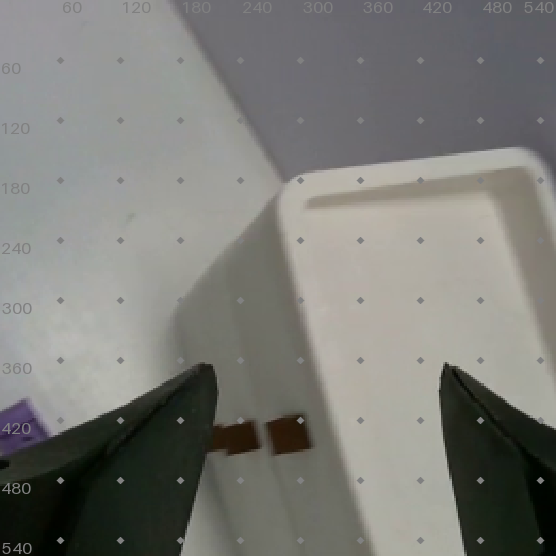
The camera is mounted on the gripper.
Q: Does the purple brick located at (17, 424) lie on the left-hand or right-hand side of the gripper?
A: left
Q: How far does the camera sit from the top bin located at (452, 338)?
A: about 32.1 cm
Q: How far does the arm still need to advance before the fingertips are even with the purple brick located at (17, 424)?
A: about 9.4 cm
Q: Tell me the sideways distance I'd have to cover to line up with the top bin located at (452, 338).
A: right by 7.1 cm
